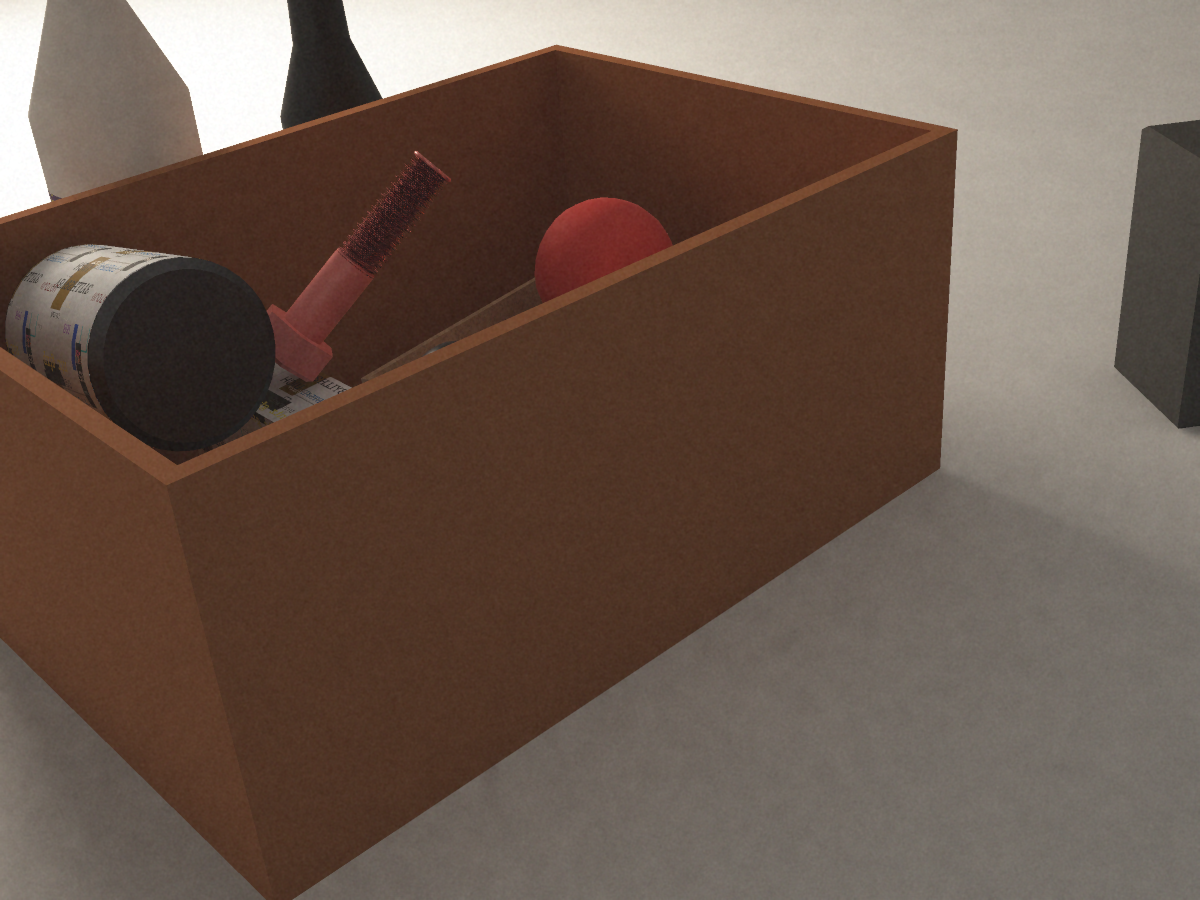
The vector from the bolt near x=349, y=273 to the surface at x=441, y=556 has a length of 162 millimeters.
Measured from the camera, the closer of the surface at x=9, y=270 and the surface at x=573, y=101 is the surface at x=9, y=270.
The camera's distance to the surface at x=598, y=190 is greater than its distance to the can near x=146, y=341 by 267 millimeters.
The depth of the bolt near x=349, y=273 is 604 millimeters.
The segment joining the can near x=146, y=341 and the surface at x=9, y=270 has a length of 121 millimeters.
